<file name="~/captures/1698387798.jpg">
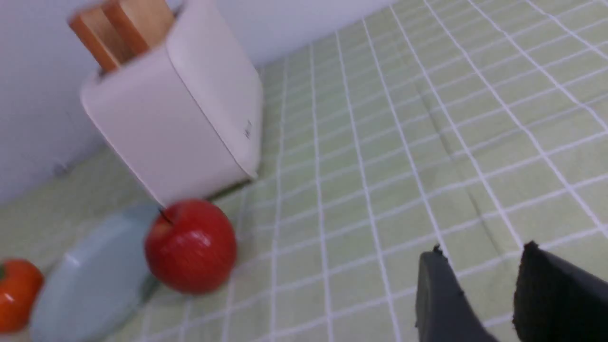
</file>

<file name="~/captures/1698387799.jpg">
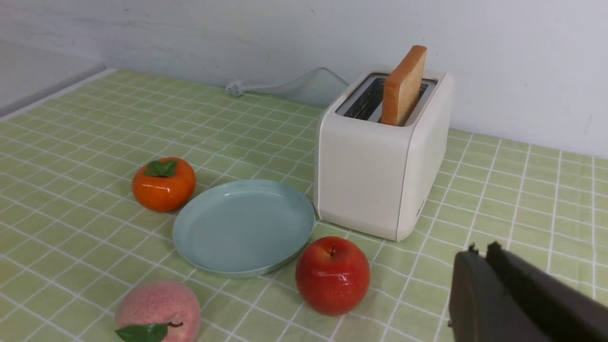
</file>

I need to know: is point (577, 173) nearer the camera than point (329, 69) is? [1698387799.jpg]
Yes.
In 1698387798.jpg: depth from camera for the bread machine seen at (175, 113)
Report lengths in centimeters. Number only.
43.0
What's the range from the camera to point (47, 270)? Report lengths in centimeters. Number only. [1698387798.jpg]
60.5
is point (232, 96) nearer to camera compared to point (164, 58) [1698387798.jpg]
No.
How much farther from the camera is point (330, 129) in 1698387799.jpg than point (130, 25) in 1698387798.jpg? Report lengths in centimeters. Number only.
8.1
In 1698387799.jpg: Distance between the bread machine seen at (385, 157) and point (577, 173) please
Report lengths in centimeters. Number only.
38.4
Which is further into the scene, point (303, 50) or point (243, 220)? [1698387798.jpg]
point (303, 50)
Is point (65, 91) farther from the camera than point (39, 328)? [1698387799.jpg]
Yes.
